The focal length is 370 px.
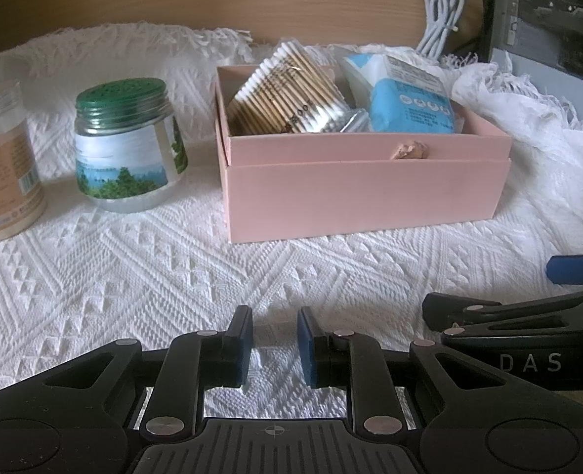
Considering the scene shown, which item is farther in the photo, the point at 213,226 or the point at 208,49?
the point at 208,49

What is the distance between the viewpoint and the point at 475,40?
1.349ft

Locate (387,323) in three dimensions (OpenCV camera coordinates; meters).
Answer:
(0.051, 0.046, 0.188)

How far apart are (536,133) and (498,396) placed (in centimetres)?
32.1

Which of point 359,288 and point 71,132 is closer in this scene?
point 359,288

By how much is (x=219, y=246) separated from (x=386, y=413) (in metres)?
0.181

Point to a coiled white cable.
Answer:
(440, 17)

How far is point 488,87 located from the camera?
318 millimetres

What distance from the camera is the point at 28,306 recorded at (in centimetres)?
18.0

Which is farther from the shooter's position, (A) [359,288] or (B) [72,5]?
(B) [72,5]

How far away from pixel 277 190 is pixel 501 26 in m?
0.376

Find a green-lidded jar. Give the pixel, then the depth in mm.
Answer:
(129, 149), 228 mm

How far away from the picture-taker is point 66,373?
7.2 centimetres

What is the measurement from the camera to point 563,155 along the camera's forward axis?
0.260 m

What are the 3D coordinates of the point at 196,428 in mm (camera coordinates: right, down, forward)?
(-18, 36, 62)

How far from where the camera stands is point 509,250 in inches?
9.51

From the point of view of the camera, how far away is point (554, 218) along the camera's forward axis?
27.1cm

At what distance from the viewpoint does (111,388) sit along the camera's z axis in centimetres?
6.8

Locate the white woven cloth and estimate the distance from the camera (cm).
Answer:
[123, 259], 21.9 cm

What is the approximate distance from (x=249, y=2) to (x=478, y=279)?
37.3 cm
